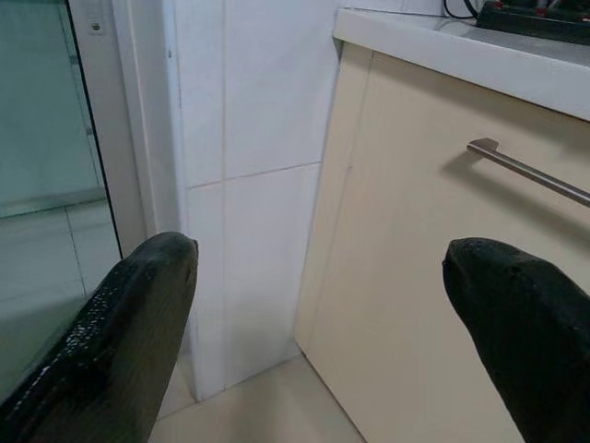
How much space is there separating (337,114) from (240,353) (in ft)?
1.88

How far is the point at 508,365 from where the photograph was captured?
7.6 centimetres

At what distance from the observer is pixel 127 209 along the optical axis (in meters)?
0.63

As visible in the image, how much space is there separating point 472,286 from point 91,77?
56.6cm

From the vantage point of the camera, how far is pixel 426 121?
423 millimetres

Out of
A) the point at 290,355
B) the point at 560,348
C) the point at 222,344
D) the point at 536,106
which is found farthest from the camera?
the point at 290,355

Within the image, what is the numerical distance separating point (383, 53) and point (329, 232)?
305mm

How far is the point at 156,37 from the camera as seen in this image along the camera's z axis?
1.372ft

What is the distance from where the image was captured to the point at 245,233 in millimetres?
629

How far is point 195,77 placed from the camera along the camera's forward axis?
17.72 inches

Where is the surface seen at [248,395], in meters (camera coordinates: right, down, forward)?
(-0.105, 0.421, 0.850)

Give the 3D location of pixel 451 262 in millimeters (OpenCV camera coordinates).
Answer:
(41, 13, 96)

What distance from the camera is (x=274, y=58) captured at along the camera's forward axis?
487mm

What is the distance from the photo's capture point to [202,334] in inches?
28.86

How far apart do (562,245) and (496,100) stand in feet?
0.48

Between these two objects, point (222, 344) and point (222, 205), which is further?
point (222, 344)

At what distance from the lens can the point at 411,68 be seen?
424 millimetres

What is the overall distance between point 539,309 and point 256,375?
0.92 meters

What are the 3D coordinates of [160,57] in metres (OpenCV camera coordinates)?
(-0.155, -0.183, 0.427)

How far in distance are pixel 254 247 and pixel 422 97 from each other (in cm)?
37.8

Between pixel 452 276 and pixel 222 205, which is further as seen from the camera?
pixel 222 205

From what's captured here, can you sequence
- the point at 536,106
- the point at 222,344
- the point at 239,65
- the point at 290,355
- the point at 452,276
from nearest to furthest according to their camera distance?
the point at 452,276 < the point at 536,106 < the point at 239,65 < the point at 222,344 < the point at 290,355

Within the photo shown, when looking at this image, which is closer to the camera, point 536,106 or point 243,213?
point 536,106
